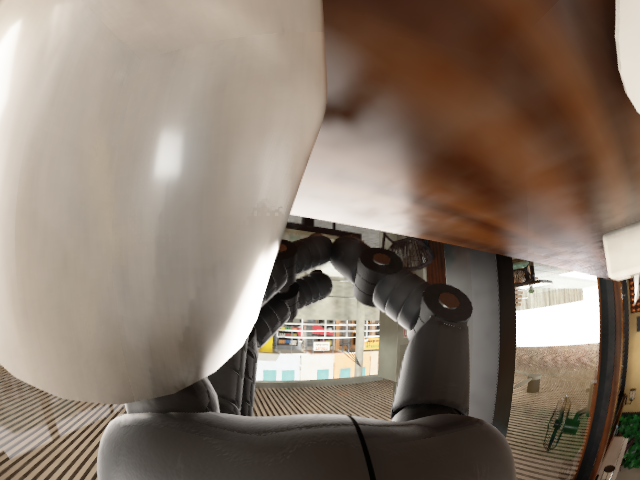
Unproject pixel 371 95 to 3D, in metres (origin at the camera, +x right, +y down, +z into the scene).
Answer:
(0.019, -0.054, 0.088)

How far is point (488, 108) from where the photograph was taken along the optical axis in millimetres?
84

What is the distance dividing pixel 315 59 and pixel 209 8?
18mm

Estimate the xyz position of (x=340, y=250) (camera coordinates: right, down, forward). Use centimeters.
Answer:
(0.9, 0.5, 12.2)

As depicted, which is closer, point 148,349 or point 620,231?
point 148,349

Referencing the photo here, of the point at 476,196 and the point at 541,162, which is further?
the point at 476,196

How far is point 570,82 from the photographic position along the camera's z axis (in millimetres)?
56

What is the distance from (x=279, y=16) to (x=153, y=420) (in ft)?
0.181

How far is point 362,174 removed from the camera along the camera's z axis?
146 millimetres

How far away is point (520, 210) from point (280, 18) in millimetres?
225

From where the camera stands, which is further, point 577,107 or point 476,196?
point 476,196

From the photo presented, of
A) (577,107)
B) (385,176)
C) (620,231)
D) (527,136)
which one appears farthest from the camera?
(620,231)

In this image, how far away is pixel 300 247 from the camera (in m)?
0.119

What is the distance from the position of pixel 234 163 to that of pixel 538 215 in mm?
251

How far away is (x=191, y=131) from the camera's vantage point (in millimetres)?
20

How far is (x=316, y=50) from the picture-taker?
0.030 metres

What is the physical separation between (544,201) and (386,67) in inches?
6.74

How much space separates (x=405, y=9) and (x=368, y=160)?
0.083 meters

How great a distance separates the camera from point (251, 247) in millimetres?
36

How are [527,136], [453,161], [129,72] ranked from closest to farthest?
[129,72], [527,136], [453,161]

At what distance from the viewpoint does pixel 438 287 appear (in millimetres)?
96

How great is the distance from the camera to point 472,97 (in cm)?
8.0

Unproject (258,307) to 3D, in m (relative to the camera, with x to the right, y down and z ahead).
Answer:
(-0.013, 0.015, 0.055)
